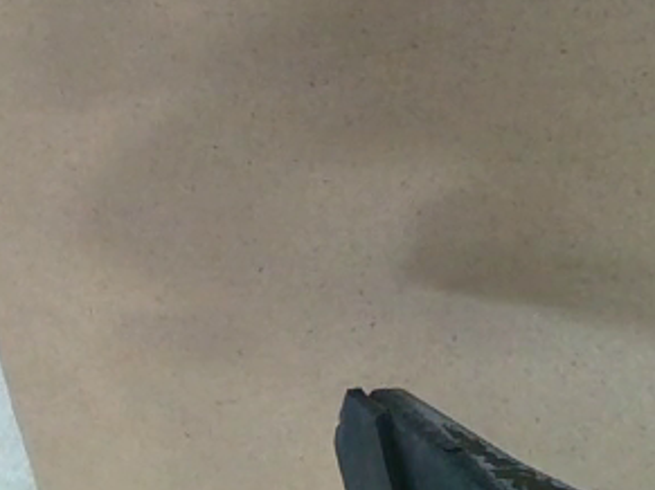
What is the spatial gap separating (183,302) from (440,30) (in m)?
0.075

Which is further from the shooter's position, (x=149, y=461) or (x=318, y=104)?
(x=149, y=461)

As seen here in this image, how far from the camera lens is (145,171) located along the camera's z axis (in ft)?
0.612

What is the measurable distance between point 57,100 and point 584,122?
97 millimetres

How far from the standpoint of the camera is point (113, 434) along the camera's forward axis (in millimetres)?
217

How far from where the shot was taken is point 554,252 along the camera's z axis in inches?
6.61

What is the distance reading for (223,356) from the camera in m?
0.198

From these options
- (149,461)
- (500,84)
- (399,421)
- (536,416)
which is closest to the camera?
(399,421)

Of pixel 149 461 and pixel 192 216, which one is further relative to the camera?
pixel 149 461

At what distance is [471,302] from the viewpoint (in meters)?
0.176

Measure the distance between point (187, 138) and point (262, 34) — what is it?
0.025 m

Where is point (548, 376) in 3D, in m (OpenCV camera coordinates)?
(0.037, 0.023, 0.177)

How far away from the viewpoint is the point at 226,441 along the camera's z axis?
0.207m

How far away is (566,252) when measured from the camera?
16.7cm

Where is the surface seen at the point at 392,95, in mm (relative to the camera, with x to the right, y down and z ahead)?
(10, -25, 165)

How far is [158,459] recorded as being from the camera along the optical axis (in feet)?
0.708

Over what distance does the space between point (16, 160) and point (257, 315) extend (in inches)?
2.37

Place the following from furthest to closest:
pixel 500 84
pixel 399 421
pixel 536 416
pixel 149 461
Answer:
pixel 149 461 → pixel 536 416 → pixel 500 84 → pixel 399 421

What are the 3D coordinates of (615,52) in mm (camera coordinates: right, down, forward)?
(41, -28, 152)

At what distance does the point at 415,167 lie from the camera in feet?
0.556

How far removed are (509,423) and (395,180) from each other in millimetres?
50
